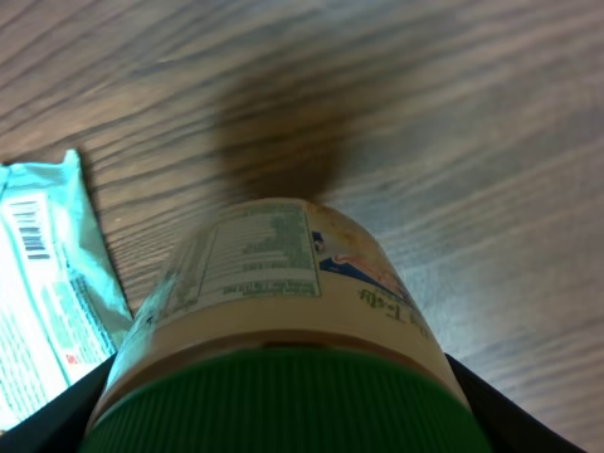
Q1. Work out which of the spot at (545, 246) and the spot at (281, 267) is closer to the camera.
A1. The spot at (281, 267) is nearer the lens.

Q2. Depth of the spot at (581, 312) from the viewer? Use inches. Round it.
A2. Close to 7 in.

Q3. In the actual world, the spot at (581, 312) is how far from the spot at (281, 267)? Use inches. Round it.
A3. Somewhere around 6 in.

Q4. Determine the distance from the spot at (326, 121) to the spot at (545, 246). Use inches. Round it.
A4. approx 4 in

